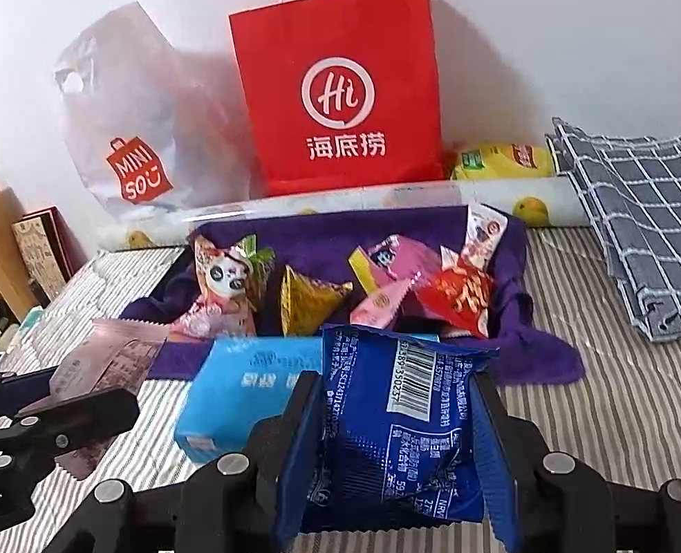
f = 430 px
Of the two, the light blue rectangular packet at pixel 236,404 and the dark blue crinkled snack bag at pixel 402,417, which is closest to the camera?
The dark blue crinkled snack bag is in front.
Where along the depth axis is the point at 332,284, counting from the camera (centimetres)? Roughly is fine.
Around 38 cm.
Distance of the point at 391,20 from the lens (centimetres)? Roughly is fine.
Close to 38 cm.
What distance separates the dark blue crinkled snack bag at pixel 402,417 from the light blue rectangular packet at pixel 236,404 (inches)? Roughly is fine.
It comes to 6 in.
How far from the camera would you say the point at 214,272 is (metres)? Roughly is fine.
The depth is 0.33 m.
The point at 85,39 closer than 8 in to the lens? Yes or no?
no
